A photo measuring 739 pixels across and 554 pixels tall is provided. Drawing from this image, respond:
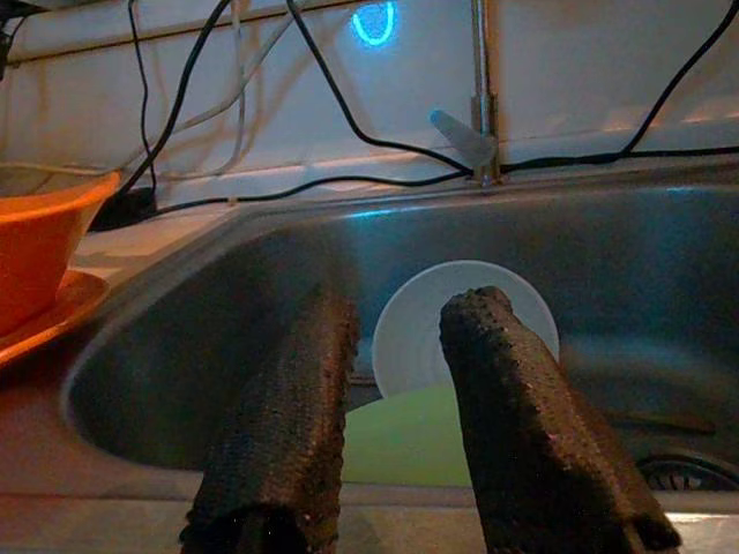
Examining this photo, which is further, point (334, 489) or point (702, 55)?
point (702, 55)

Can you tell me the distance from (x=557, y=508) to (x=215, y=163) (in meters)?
0.585

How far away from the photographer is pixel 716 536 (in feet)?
0.295

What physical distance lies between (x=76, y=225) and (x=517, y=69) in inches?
17.37

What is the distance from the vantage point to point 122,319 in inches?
10.79

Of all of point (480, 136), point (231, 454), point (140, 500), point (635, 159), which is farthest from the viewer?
point (635, 159)

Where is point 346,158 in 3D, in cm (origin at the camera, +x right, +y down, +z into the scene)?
(-2.7, -13.5, 54.7)

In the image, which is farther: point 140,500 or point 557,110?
point 557,110

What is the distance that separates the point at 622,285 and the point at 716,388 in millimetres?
115

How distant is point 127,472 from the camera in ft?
0.459

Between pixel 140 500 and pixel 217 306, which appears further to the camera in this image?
pixel 217 306

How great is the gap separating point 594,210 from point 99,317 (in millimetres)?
420

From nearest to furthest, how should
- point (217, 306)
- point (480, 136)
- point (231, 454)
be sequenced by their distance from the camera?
1. point (231, 454)
2. point (217, 306)
3. point (480, 136)

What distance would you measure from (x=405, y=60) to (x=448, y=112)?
0.238 feet

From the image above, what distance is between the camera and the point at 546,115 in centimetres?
50.1

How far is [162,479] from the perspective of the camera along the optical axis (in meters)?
0.133

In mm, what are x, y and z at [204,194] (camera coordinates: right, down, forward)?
(-208, -98, 577)

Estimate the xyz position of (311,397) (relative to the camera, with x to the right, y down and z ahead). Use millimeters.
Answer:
(-8, 18, 65)

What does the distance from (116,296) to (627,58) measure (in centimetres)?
51.8

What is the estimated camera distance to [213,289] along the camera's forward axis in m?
0.373

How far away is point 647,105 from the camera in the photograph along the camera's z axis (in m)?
0.479

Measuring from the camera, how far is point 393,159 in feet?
1.745

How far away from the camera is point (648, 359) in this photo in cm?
44.4
